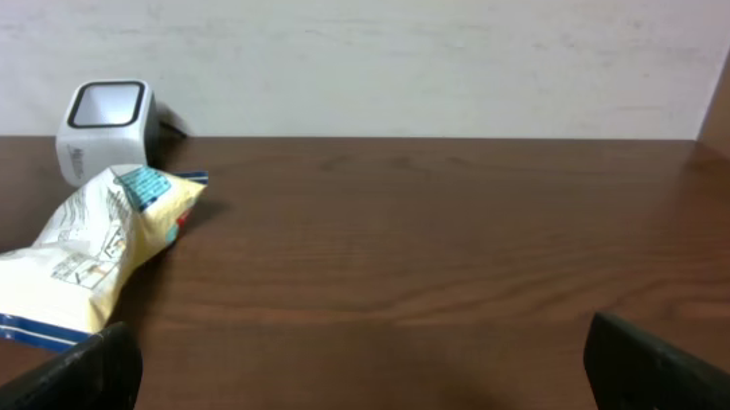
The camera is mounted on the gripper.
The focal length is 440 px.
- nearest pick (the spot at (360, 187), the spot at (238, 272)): spot at (238, 272)
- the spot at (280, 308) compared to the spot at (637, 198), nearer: spot at (280, 308)
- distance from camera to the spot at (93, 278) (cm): 29
